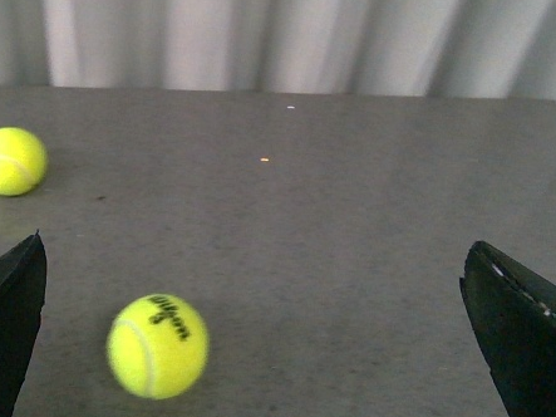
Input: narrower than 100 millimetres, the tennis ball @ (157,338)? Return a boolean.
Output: true
